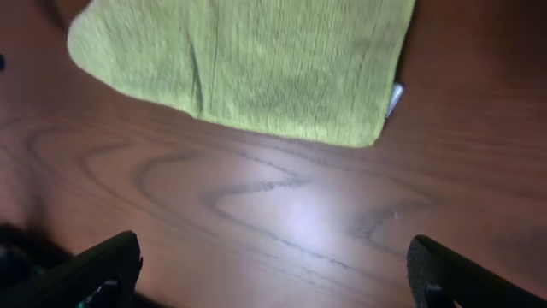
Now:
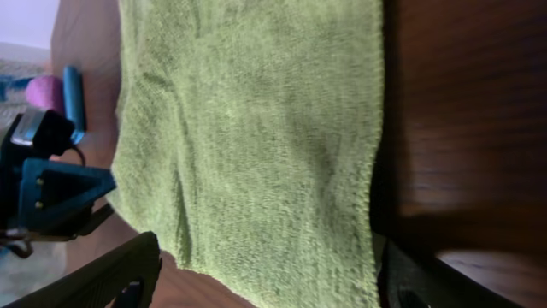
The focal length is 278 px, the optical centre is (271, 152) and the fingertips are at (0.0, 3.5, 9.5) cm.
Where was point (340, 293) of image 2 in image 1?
[367, 109]
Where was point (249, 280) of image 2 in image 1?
[285, 114]
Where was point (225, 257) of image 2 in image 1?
[254, 103]
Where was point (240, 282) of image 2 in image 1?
[274, 118]
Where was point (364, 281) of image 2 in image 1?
[382, 102]
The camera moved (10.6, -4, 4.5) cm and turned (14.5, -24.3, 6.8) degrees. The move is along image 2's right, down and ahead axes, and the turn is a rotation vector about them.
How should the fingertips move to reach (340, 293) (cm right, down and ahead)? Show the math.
Match in image 1: (367, 109)
Lens distortion: small
Corrected for the turn = (367, 109) rotated by (-14.5, 24.3, -6.8) degrees = (527, 156)
Shift in x = 527 − 340 = 187 px
Pixels from centre = 527 − 271 = 256 px
Depth = (focal length × move right − pixels from centre × move ahead) ÷ shift = (278 × 10.6 − 256 × 4.5) ÷ 187 = (2946.8 − 1152) ÷ 187 = 1794.8 ÷ 187 = 9.6 cm
Right of the camera = (x − centre x) × depth ÷ focal length = (340 − 271) × 9.6 ÷ 278 = 2.4 cm
Down from the camera = (y − centre y) × depth ÷ focal length = (293 − 152) × 9.6 ÷ 278 = 4.9 cm
Offset = (right, down, depth) − fingertips = (2.4, 4.9, 9.6) − (0.0, 3.5, 9.5) = (2.4, 1.4, 0.1) cm
Between the fingers? maybe
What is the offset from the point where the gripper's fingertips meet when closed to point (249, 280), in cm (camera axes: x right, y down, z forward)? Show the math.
Match in image 1: (285, 114)
Lens distortion: small
Corrected for the turn = (285, 114) rotated by (-14.5, 24.3, -6.8) degrees = (413, 176)
Shift in x = 413 − 249 = 164 px
Pixels from centre = 413 − 271 = 142 px
Depth = (focal length × move right − pixels from centre × move ahead) ÷ shift = (278 × 10.6 − 142 × 4.5) ÷ 164 = (2946.8 − 639) ÷ 164 = 2307.8 ÷ 164 = 14.1 cm
Right of the camera = (x − centre x) × depth ÷ focal length = (249 − 271) × 14.1 ÷ 278 = -1.1 cm
Down from the camera = (y − centre y) × depth ÷ focal length = (280 − 152) × 14.1 ÷ 278 = 6.5 cm
Offset = (right, down, depth) − fingertips = (-1.1, 6.5, 14.1) − (0.0, 3.5, 9.5) = (-1.1, 3.0, 4.6) cm
Between the fingers? no
